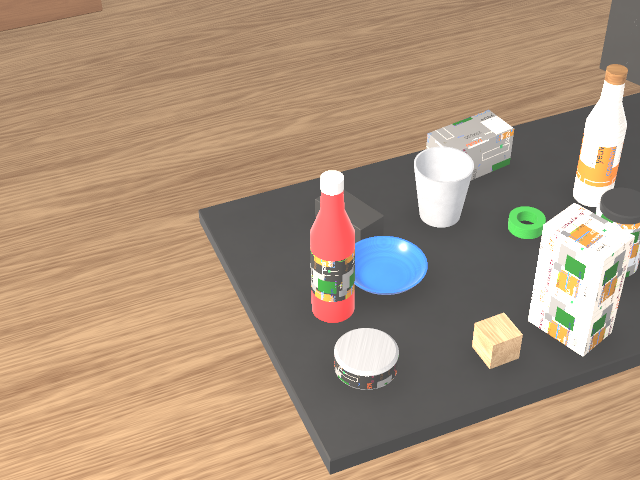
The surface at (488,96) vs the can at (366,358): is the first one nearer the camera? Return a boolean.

False

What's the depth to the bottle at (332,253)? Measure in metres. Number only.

1.37

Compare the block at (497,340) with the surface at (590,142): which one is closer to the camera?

block at (497,340)

